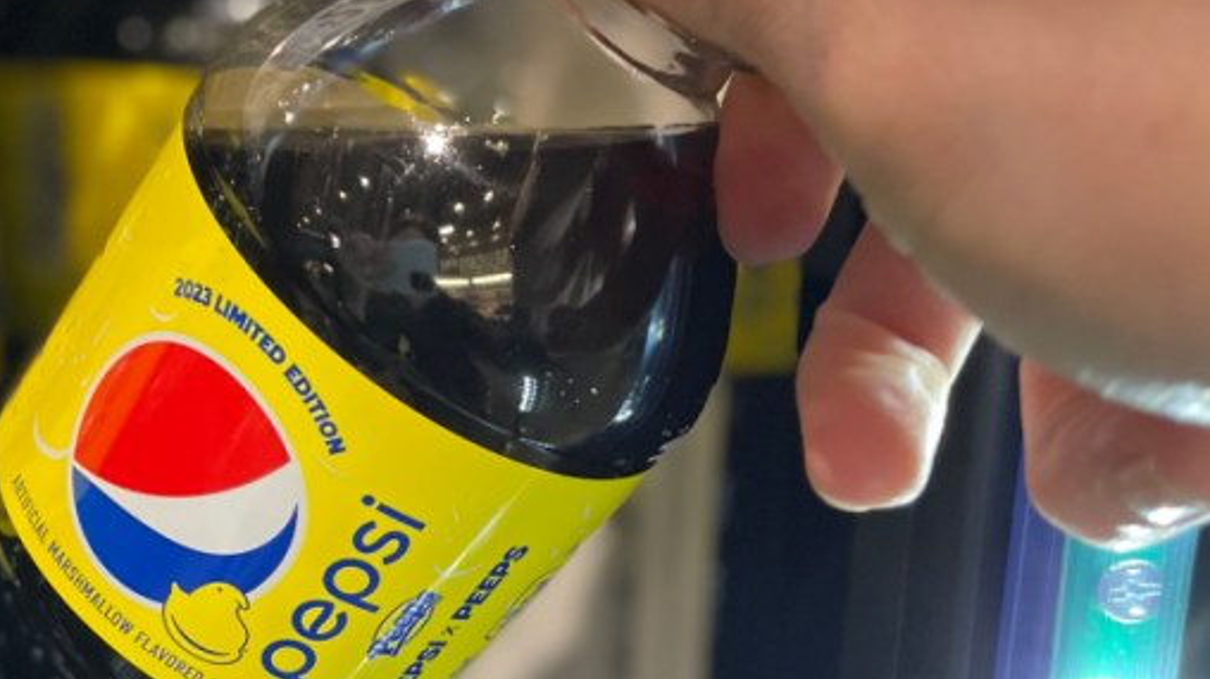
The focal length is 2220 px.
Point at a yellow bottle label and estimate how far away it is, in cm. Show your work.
Position in the image: (263, 494)
Edge pixels: (48, 339), (477, 651)
Apparent size = √((477 − 48)² + (651 − 339)²) = 530 px
Physical size ≈ 6.9 cm
Distance = focal length × physical size ÷ apparent size = 2220 × 6.9 ÷ 530 = 28.9 cm
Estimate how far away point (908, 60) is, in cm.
24.3
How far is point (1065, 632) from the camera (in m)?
0.303
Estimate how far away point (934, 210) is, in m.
0.248
